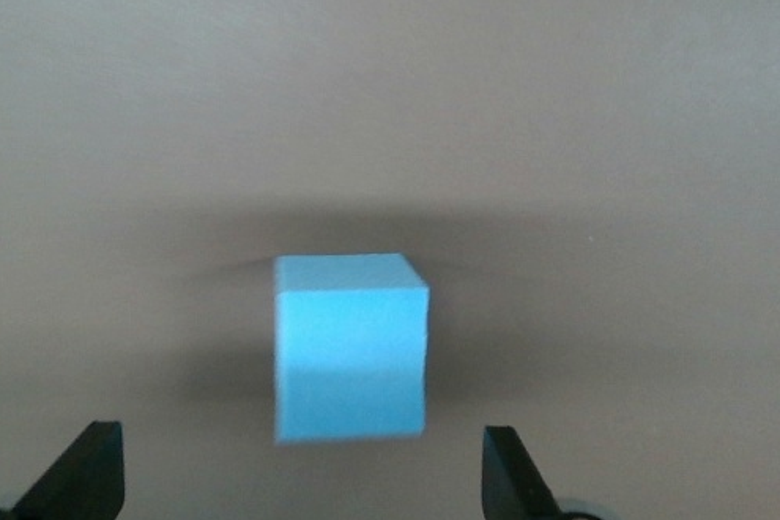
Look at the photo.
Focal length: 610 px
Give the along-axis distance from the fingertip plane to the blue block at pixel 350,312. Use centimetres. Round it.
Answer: 3
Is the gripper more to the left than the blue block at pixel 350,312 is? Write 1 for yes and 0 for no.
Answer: 1
